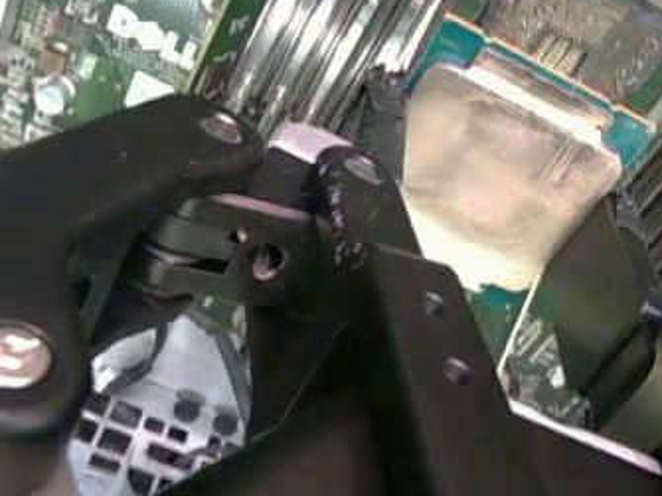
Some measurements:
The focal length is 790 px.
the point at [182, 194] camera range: 9.6 centimeters
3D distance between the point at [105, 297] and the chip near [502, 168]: 7.7 centimeters
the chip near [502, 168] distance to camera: 14.3 centimeters
